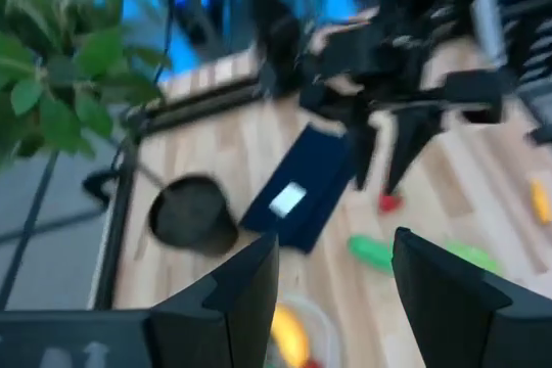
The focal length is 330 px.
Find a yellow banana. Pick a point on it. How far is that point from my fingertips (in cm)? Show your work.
Where the fingertips would meet: pixel (333, 245), depth ≈ 11.0 cm
Yellow banana: pixel (289, 335), depth ≈ 40.5 cm
Forward = object depth - fingertip depth = 40.5 - 11.0 = 29.5 cm
Right of the fingertips ≈ -2.6 cm
Down from the fingertips ≈ 16.3 cm
Distance = sqrt(forward^2 + right^2 + down^2) = sqrt(29.5^2 + (-2.6)^2 + 16.3^2) = 33.8 cm
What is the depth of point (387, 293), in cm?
43.9
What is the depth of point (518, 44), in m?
0.69
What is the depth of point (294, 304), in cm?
46.2
